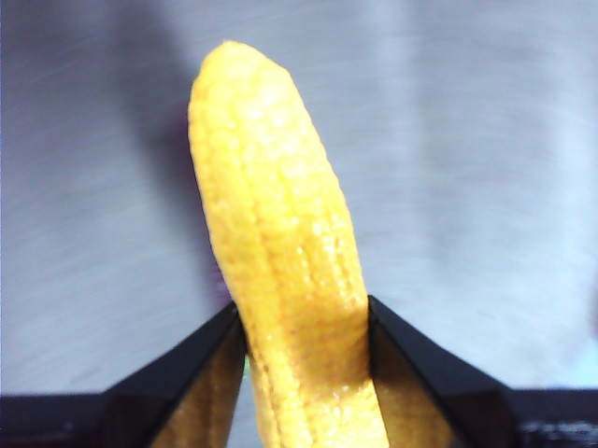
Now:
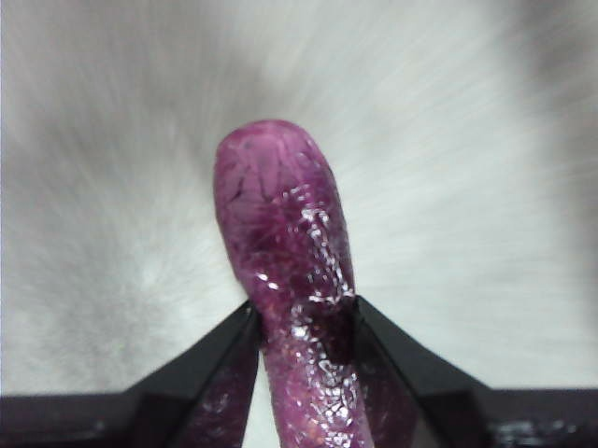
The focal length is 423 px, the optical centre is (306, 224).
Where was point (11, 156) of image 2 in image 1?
out of view
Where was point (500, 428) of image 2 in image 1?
on the gripper
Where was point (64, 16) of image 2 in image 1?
out of view
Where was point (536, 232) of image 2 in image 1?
[372, 210]
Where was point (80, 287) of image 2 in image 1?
[16, 172]
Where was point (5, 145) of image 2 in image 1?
out of view
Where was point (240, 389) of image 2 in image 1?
on the gripper
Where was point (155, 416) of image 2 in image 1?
on the gripper
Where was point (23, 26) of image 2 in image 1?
out of view
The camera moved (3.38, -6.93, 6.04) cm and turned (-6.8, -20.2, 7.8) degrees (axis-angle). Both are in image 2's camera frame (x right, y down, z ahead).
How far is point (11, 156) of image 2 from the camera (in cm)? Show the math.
Match in image 1: out of view, so can't triangulate
Depth ≈ 18.6 cm
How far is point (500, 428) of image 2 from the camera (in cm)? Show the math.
Match in image 1: it moves with the camera, so can't triangulate
Depth ≈ 5.2 cm
